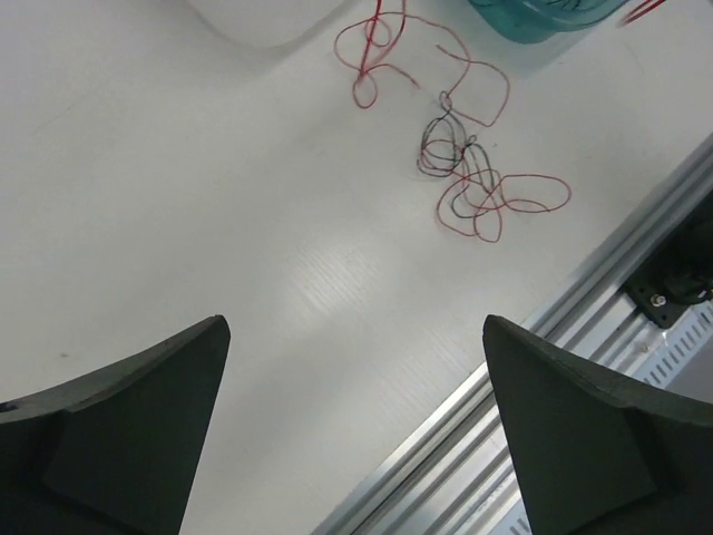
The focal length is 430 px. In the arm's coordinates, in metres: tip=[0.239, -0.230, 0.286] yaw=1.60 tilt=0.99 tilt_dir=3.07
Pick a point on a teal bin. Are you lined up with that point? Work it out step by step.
Teal bin: pixel (526, 21)
Spot straight below the gripper: (303, 328)
Error right in the image ≈ 0.211 m
Error up in the image ≈ 0.296 m
Image right, in the arm's axes = (cos(yaw), sin(yaw)) = (cos(1.60), sin(1.60)) = (-0.029, 1.000)
Image up, in the arm's axes = (-sin(yaw), cos(yaw)) = (-1.000, -0.029)
Move = error right * image right + error up * image up = 0.211 * (-0.029, 1.000) + 0.296 * (-1.000, -0.029) = (-0.302, 0.202) m
Goal = tip + move = (0.239, -0.230) + (-0.302, 0.202) = (-0.063, -0.028) m
Length of the move = sqrt((-0.302)^2 + 0.202^2) = 0.363 m
Lined up (within 0.02 m)? 0.363 >= 0.02, so no
